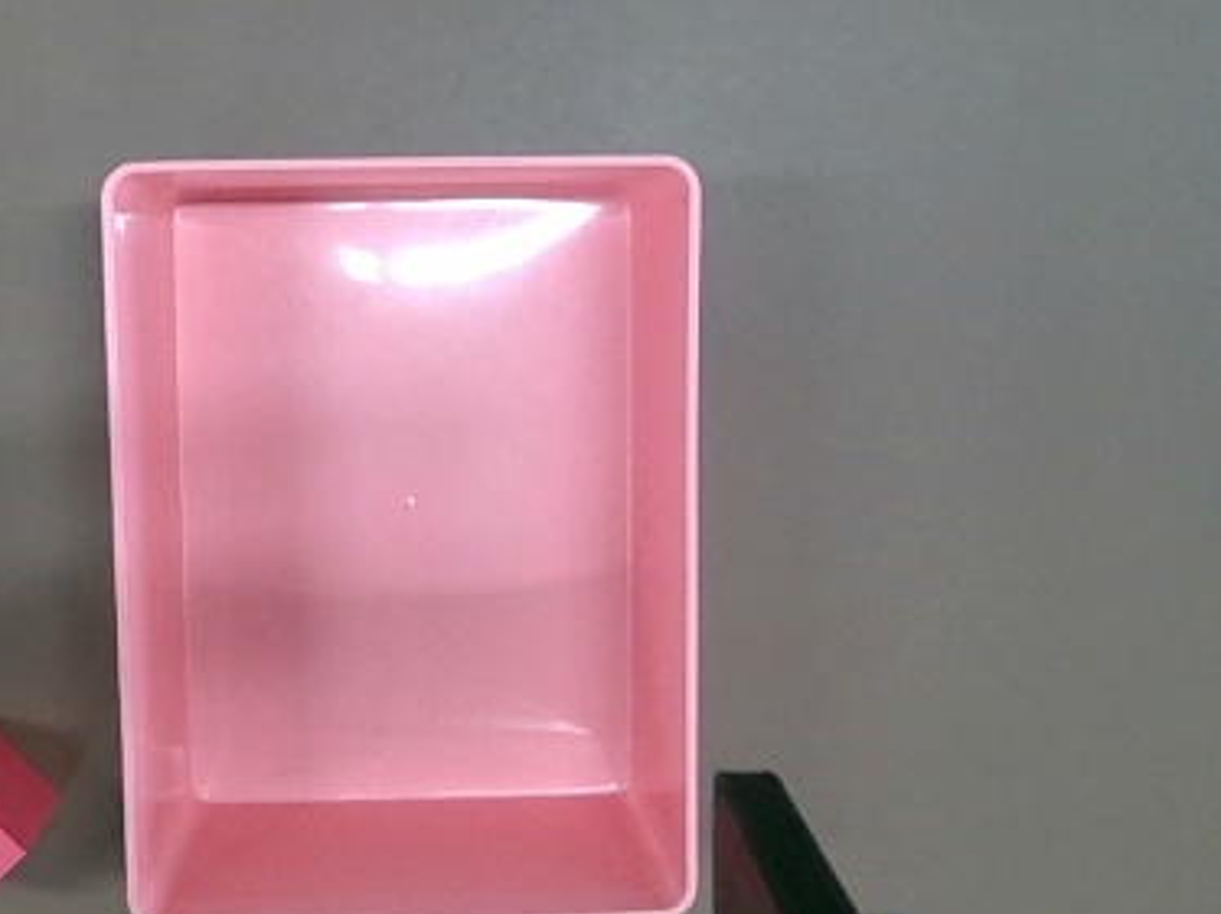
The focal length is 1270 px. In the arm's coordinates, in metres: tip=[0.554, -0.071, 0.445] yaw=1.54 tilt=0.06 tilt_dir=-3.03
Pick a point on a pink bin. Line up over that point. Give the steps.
Pink bin: at (399, 380)
Where the gripper would land: (402, 406)
Gap right in the picture ≈ 0.000 m
Gap up in the picture ≈ 0.013 m
Picture right, in the arm's axes = (cos(yaw), sin(yaw)) = (cos(1.54), sin(1.54)) = (0.031, 1.000)
Picture up, in the arm's axes = (-sin(yaw), cos(yaw)) = (-1.000, 0.031)
Move = gap right × picture right + gap up × picture up = 0.000 × (0.031, 1.000) + 0.013 × (-1.000, 0.031) = (-0.013, 0.000) m
Target = tip + move = (0.554, -0.071) + (-0.013, 0.000) = (0.541, -0.071) m
Length of the move = √((-0.013)² + 0.000²) = 0.013 m
Lined up already (within 0.02 m)? 0.013 < 0.02, so yes
